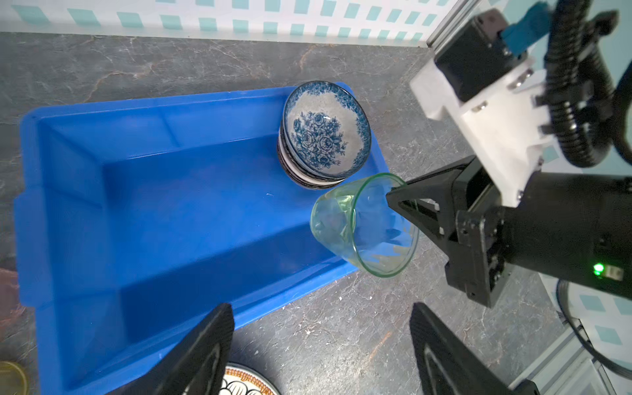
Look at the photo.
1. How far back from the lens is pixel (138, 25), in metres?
0.385 metres.
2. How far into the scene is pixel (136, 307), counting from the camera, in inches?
It's about 10.2 inches away.
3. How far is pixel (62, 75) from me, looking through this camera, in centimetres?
It's 30.9 centimetres away.
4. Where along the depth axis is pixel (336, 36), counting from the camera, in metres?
Roughly 0.537 metres.
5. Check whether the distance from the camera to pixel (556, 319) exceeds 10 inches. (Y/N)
Y.
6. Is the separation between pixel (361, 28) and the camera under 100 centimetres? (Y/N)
Y.
